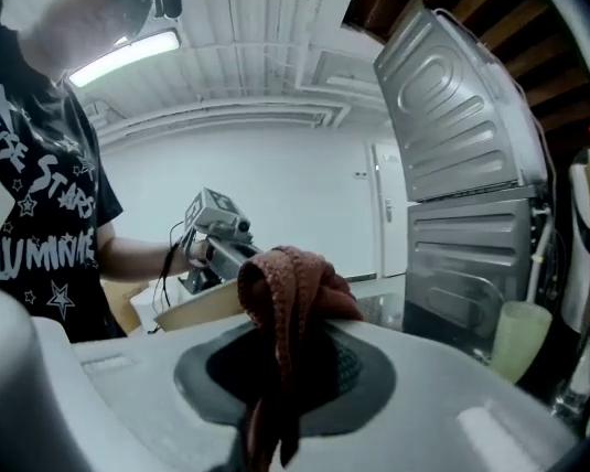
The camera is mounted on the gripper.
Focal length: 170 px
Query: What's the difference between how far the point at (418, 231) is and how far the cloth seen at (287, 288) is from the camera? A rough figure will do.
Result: 2 ft.
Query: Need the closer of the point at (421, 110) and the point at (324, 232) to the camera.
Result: The point at (421, 110) is closer.
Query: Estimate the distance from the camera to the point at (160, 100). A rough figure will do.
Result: It's about 5 ft away.
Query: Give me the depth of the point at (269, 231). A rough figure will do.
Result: 7 ft.
